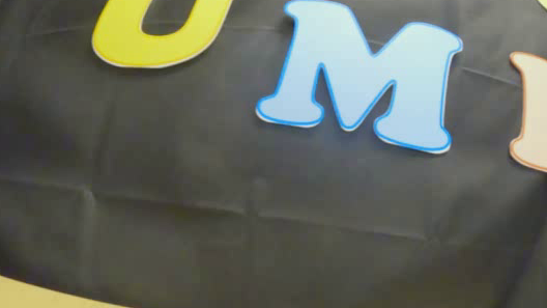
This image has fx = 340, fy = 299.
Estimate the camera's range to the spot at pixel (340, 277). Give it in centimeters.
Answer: The camera is 60.7 cm from the spot at pixel (340, 277).
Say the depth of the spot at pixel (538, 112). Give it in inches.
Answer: 23.7 in.
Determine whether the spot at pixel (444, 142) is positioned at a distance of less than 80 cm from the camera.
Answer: Yes
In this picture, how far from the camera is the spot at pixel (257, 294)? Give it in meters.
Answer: It's 0.609 m away.
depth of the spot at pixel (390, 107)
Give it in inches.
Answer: Roughly 25.2 in.
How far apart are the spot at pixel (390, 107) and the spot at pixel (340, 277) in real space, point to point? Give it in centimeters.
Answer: 40.5 cm or so.
